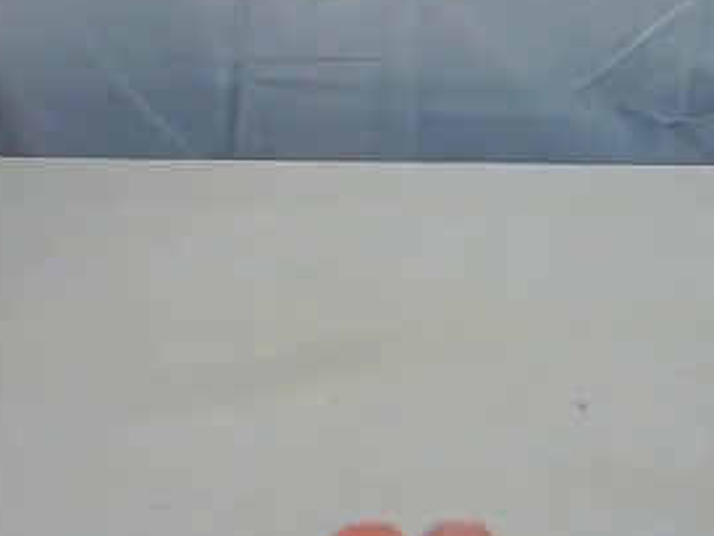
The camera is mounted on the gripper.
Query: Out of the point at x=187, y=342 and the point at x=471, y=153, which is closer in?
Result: the point at x=187, y=342
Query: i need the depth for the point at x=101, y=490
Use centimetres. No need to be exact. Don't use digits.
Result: forty-six centimetres
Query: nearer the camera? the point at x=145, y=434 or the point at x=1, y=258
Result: the point at x=145, y=434
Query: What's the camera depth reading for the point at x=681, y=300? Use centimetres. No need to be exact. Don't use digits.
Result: fifty-seven centimetres
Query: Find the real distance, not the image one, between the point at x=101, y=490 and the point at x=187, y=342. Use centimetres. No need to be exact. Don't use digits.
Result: ten centimetres
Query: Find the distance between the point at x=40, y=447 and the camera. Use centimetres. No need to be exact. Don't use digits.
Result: forty-eight centimetres
